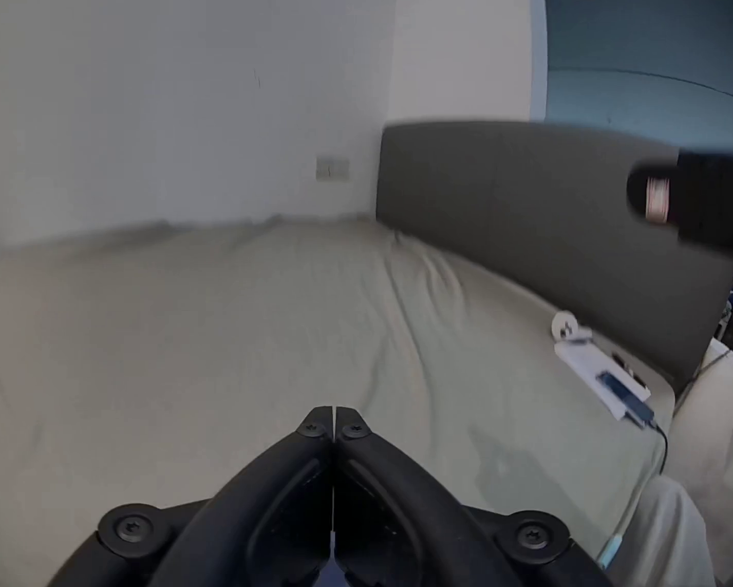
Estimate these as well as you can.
Q: Estimate the camera's range to the surface at (254, 243).
1: 75.6 inches
2: 38.7 inches
A: 2
Q: Give the 3D distance separating the surface at (168, 134) and the surface at (433, 82).
1: 26.8 inches
2: 15.7 inches
3: 45.9 inches
4: 9.2 inches
A: 3
Q: In this picture, how far from the camera is the surface at (398, 89)?
1: 238.0 inches
2: 48.6 inches
3: 82.5 inches
4: 140.1 inches
A: 2
Q: In terms of distance to the camera, which is greater: the surface at (433, 82) or the surface at (389, 130)?
1: the surface at (433, 82)
2: the surface at (389, 130)
A: 2
Q: Based on this photo, what's the distance between the surface at (509, 132) and the surface at (254, 243)?
1: 172.9 inches
2: 375.2 inches
3: 36.7 inches
4: 79.7 inches
A: 3
Q: Measure how far the surface at (398, 89) and the surface at (389, 130) are from each other.
1: 4.4 inches
2: 9.7 inches
3: 6.5 inches
A: 2
